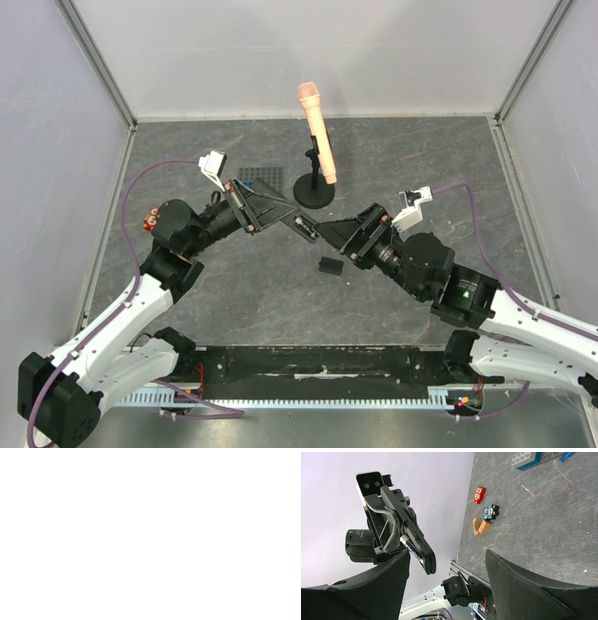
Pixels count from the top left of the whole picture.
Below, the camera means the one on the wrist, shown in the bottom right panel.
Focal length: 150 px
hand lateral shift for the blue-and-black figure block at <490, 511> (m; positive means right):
+0.154
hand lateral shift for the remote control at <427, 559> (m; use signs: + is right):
-0.018
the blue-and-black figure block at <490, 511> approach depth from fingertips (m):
0.335
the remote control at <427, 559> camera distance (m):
0.141
